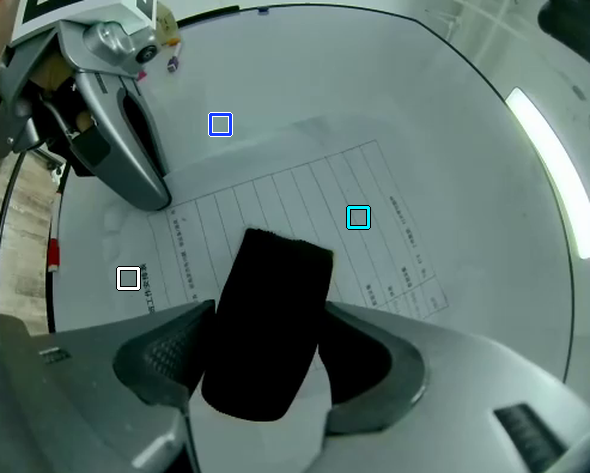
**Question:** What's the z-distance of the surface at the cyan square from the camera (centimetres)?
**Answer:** 13.9 cm

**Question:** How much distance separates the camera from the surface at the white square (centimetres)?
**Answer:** 11.4 cm

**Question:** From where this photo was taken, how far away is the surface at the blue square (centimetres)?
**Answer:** 15.0 cm

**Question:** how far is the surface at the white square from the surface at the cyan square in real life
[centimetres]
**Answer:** 19.4 cm

